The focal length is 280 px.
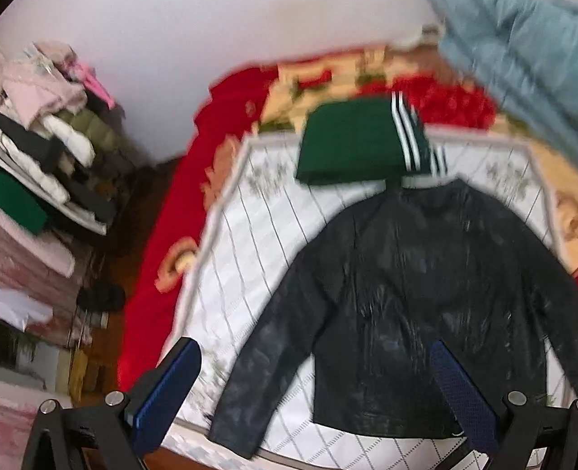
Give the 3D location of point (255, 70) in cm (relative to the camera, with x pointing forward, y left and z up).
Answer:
(125.0, 19.2, 85.5)

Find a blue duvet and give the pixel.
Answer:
(561, 73)

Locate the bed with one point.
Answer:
[240, 240]

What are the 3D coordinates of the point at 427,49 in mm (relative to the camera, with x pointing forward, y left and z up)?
(921, -595, 853)

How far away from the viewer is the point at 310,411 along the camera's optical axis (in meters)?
0.401

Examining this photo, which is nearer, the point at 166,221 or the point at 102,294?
the point at 166,221

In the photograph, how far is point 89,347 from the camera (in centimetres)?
124.9

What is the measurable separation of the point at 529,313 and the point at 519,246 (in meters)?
0.133

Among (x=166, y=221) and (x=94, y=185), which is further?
(x=94, y=185)

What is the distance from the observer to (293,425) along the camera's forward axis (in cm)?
39.8

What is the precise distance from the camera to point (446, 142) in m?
0.628

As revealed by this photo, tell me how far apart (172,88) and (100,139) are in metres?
0.522

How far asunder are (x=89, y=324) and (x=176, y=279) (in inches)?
45.17

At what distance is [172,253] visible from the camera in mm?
809

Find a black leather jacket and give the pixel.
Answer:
(421, 303)

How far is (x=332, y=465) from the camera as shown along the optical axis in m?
0.335

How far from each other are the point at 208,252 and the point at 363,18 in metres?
1.228

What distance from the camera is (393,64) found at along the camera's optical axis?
0.937m

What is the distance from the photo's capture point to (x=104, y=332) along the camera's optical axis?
1.366 metres
